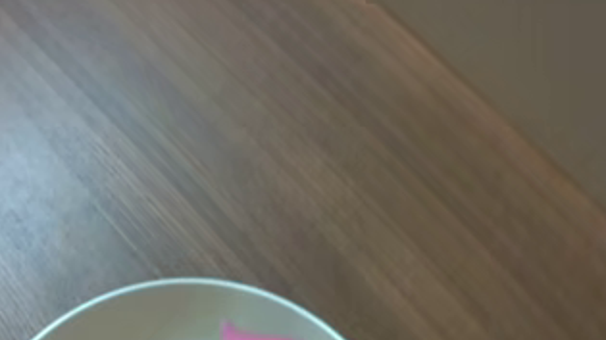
### Tell me how far into the scene point <108, 148> sits, measured from the camera. Measure in inches. A rough figure will do. Leave out the unit.
15

### What's the range from the camera to point <597, 231>, in inches? A rough figure will do. Leave out the unit.
17

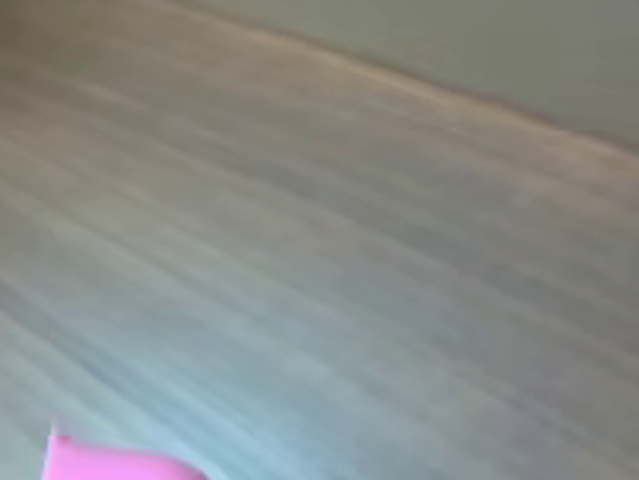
### Tell me how far into the scene point <170, 309> sits, measured from the camera. Measure in inches. A rough figure will do. Leave out the unit.
19

### What's the range from the camera to point <545, 357>, in inches? A rough figure will do. Leave out the unit.
17

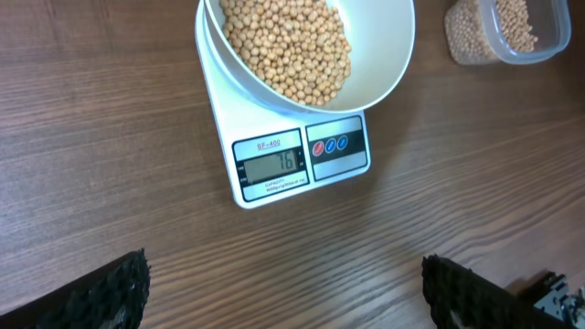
### Tell me how far into the scene point <197, 161> sits, measured from the camera. Measure in inches. A rough figure will do. Leave out the unit.
10

### What's the range from the camera to point <109, 117>, in inches? A rough figure will do. Leave out the unit.
9

